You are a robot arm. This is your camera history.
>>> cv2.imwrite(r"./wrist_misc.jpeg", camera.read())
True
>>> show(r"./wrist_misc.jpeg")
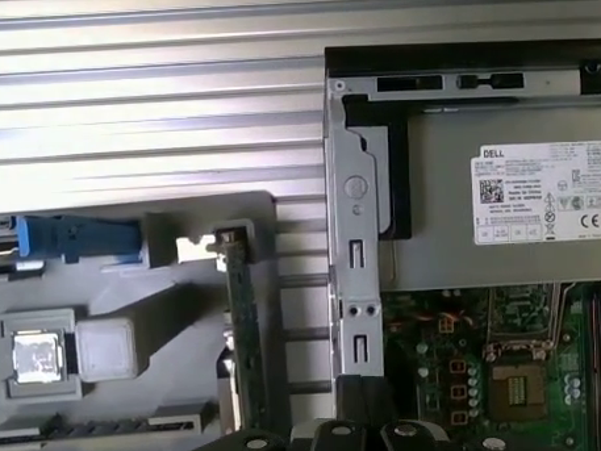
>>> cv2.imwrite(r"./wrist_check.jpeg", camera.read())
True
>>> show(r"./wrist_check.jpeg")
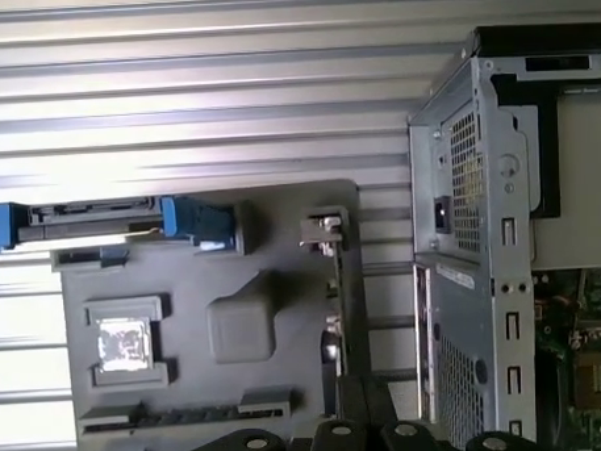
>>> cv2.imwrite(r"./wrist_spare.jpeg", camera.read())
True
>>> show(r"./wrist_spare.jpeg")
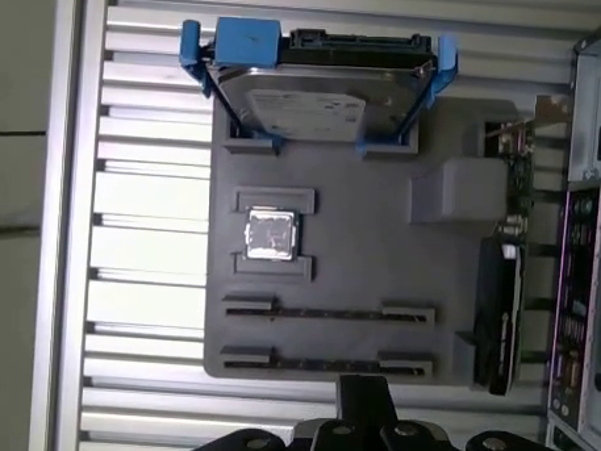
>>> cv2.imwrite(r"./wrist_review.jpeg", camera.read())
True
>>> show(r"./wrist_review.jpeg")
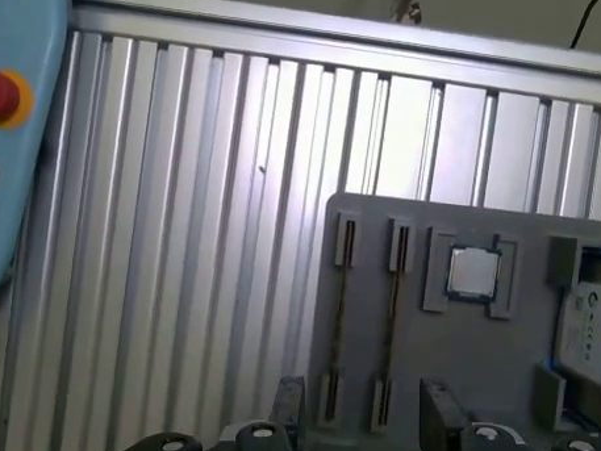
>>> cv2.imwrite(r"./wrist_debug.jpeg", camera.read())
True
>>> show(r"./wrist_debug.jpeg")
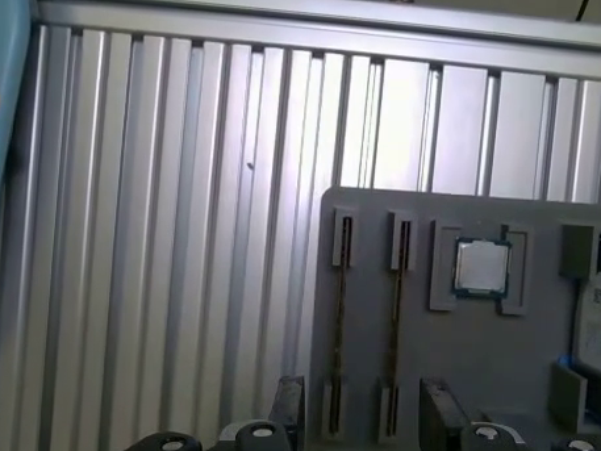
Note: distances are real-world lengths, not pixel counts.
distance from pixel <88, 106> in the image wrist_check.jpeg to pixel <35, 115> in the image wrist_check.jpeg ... 4.0 centimeters
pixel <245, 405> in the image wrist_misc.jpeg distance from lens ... 30.7 centimeters
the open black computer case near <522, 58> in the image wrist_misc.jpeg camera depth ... 20.8 centimeters
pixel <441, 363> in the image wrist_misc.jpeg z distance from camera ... 36.1 centimeters
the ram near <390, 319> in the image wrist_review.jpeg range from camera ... 35.9 centimeters
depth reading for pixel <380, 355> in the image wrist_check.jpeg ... 37.6 centimeters
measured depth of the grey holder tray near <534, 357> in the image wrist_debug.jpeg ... 33.3 centimeters
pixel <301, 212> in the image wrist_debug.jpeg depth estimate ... 34.3 centimeters
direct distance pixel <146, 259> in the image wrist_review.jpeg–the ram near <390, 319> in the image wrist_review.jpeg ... 17.7 centimeters
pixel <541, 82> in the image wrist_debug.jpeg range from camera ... 33.7 centimeters
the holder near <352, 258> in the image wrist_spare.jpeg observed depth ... 36.6 centimeters
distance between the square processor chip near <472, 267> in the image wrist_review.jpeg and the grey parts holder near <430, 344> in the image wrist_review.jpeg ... 6.2 centimeters
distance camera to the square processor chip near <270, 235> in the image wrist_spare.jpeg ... 35.6 centimeters
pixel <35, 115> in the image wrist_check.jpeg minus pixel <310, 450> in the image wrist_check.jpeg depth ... 28.4 centimeters
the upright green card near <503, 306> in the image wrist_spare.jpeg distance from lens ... 29.1 centimeters
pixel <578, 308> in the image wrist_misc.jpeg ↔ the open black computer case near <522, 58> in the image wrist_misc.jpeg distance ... 22.5 centimeters
